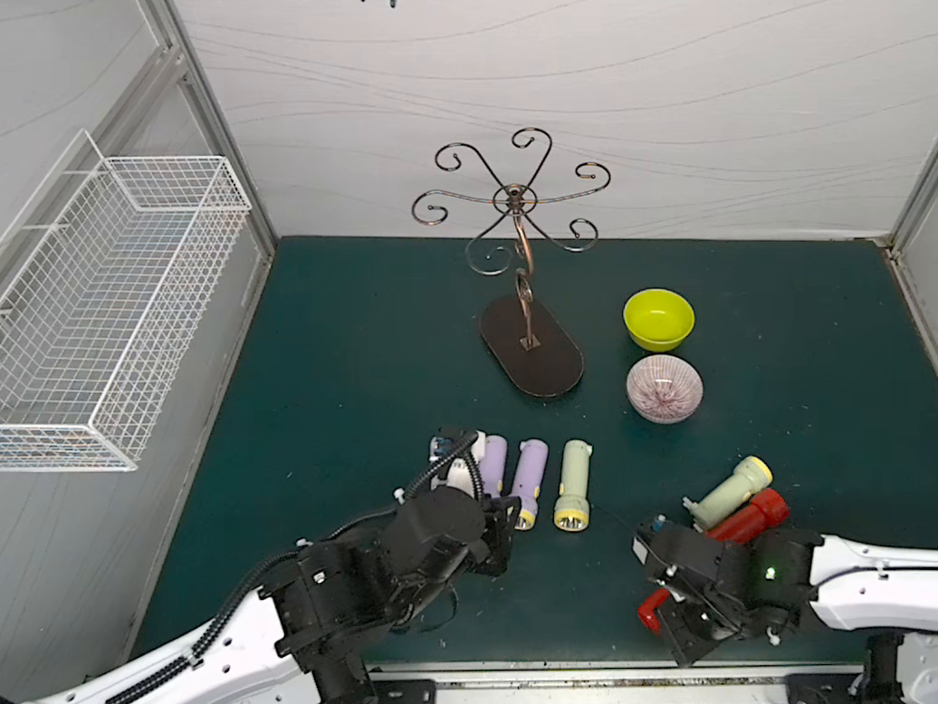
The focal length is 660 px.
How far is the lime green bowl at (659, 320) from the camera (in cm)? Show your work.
Actual span ≈ 11.5 cm
Opposite edges: (625, 320), (693, 320)
Span in the image = 693 - 625 = 68 px
Depth = focal length * actual span / span in the image = 660 * 11.5 / 68 = 111.6 cm
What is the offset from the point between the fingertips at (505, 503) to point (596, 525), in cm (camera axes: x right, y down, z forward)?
11.0, 6.7, 12.4
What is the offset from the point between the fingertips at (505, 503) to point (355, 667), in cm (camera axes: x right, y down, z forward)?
-14.5, 14.1, -8.4
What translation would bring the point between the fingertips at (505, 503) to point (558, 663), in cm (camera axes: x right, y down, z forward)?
6.0, 21.0, 5.0
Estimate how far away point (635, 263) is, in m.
1.225
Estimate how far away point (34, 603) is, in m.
0.698
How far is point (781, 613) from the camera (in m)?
0.567
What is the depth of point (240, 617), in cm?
50.2
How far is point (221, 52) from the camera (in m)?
0.972
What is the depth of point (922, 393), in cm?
106.4
